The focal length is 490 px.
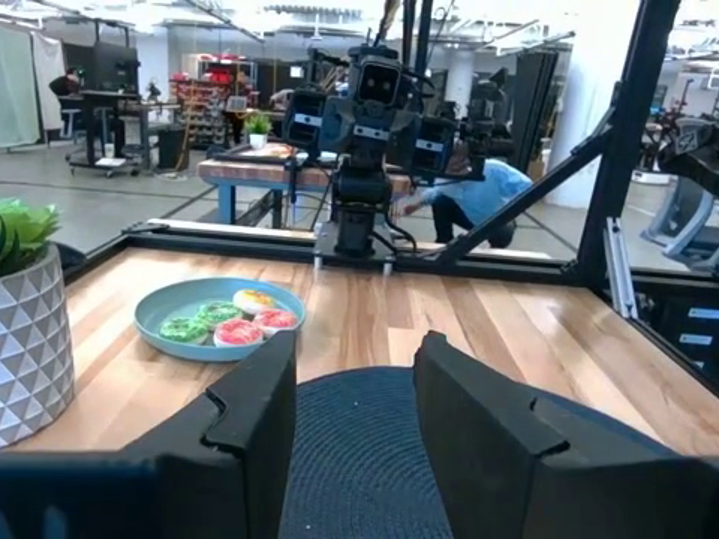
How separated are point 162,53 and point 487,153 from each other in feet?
14.392

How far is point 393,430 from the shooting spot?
391 millimetres

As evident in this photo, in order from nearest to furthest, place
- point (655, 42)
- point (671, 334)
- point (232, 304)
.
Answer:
1. point (232, 304)
2. point (655, 42)
3. point (671, 334)

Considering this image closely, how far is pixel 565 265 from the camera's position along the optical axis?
2.637ft

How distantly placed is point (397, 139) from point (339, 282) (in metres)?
0.233

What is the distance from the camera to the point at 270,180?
189.4 cm

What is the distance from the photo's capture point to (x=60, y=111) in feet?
15.962

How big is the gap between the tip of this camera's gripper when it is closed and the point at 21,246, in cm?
31.2

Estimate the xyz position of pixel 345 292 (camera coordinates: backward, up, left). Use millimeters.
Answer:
(-671, -32, 21)

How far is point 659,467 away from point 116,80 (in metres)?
5.781

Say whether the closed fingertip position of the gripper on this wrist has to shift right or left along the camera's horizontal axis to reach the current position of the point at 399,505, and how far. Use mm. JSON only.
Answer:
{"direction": "right", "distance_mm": 24}

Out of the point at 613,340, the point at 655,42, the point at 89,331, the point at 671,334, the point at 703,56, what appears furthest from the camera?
the point at 703,56

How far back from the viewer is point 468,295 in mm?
704

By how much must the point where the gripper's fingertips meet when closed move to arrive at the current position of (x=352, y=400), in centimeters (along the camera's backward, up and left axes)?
(-31.4, -9.4, 0.8)

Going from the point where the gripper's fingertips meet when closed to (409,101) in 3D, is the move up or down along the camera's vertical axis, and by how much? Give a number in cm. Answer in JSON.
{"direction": "up", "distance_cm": 22.6}

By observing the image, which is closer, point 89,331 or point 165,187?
point 89,331

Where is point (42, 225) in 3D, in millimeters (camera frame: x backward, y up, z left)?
(-333, 32, 231)

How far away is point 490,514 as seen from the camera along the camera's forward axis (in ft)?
0.239

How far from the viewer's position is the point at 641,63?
0.690 m

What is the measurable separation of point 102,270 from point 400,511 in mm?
548

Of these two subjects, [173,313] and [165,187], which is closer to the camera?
[173,313]

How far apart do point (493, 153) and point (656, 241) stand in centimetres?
167.4

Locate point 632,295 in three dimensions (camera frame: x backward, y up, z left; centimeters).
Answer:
(-70.5, -3.7, -37.8)

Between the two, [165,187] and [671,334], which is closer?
[671,334]

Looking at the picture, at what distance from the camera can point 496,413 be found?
7.1 centimetres

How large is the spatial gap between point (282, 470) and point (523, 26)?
5.323 metres

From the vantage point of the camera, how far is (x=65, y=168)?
5.042 metres
